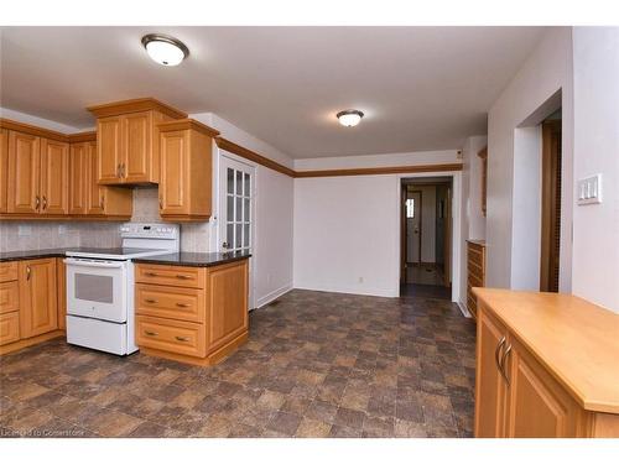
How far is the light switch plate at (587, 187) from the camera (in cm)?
123.1
